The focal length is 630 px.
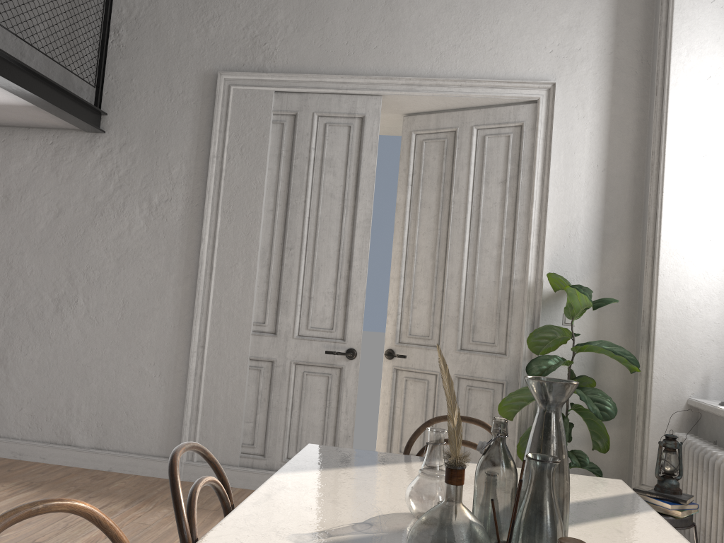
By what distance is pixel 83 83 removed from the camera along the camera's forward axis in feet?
15.5

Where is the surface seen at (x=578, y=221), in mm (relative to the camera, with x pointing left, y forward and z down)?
(-1441, 4169, -367)

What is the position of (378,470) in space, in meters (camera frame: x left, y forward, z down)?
(-0.05, 1.99, 0.61)

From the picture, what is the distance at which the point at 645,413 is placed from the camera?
148 inches

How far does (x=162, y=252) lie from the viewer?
14.9 feet

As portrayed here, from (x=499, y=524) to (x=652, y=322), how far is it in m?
2.90

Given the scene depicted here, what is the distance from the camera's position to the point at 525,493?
116 cm

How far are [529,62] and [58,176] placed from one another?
3.53 meters

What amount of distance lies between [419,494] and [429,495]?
2cm

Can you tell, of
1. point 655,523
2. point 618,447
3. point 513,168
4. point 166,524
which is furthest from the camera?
point 513,168

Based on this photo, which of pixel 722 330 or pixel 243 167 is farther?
pixel 243 167

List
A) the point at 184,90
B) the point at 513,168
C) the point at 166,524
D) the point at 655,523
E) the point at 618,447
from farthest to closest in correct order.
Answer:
the point at 184,90
the point at 513,168
the point at 618,447
the point at 166,524
the point at 655,523

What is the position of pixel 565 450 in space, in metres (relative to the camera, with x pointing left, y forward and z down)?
(-0.44, 1.34, 0.37)

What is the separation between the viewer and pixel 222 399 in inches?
174

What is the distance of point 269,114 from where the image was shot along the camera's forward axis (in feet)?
14.8

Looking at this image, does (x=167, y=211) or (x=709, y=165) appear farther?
(x=167, y=211)

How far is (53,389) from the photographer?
4.60 metres

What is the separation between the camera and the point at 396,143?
4389 cm

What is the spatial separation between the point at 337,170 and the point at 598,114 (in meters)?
1.81

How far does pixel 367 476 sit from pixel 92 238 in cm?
351

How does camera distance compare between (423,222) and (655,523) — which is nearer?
(655,523)

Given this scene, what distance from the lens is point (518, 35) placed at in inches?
170

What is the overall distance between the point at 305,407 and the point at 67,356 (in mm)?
1813
